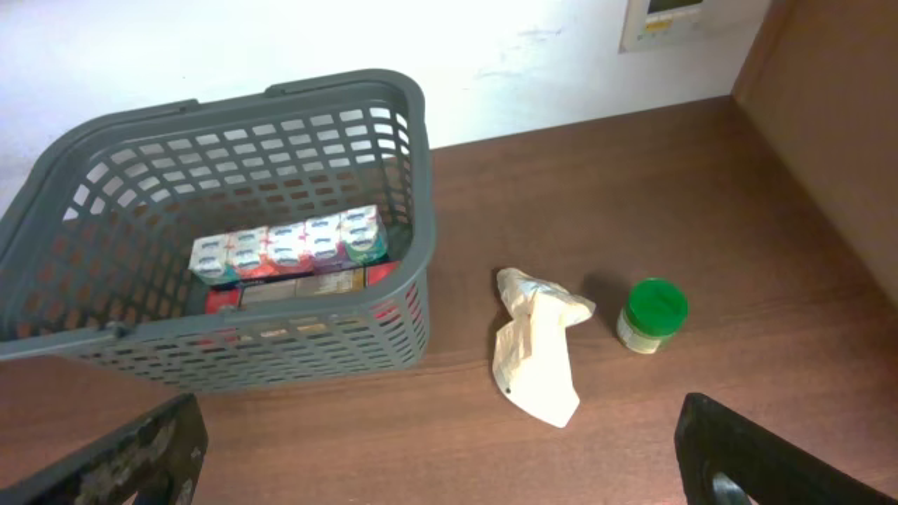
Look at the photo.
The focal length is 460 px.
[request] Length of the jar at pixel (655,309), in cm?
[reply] 9.7 centimetres end to end.
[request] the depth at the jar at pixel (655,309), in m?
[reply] Estimated at 0.523 metres.
